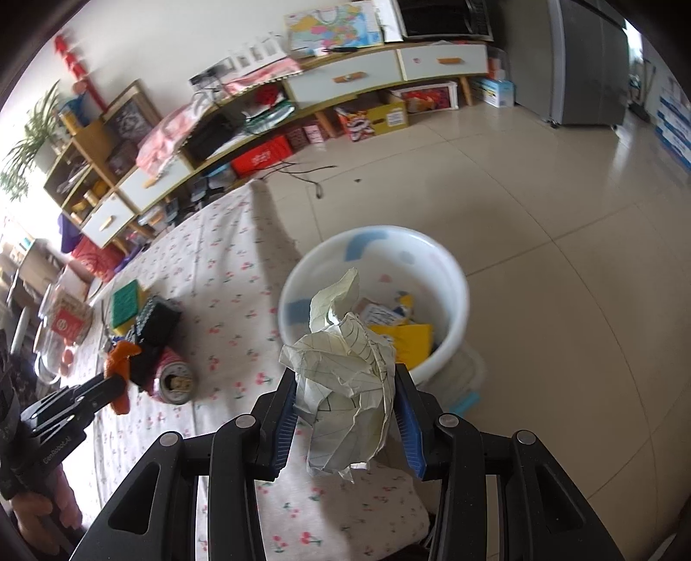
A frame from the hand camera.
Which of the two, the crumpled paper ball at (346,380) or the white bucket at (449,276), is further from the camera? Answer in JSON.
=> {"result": "white bucket"}
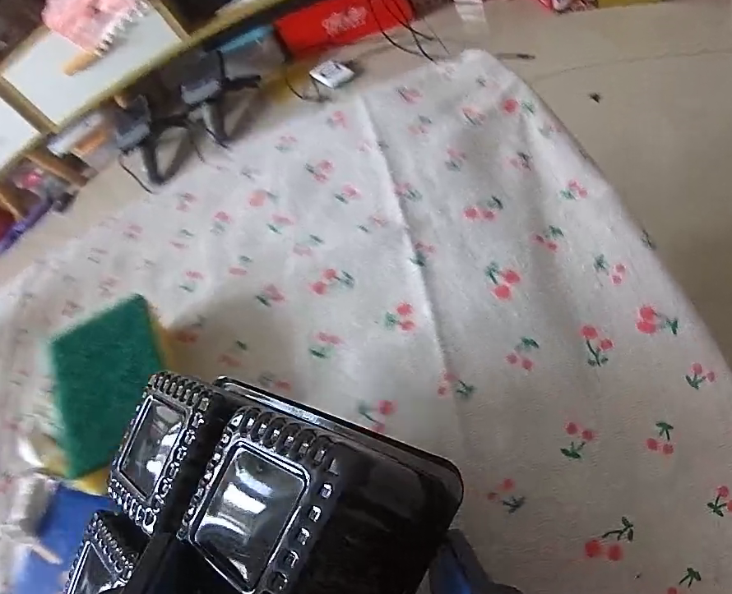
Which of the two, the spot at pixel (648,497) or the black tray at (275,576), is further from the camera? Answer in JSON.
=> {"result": "spot at pixel (648,497)"}
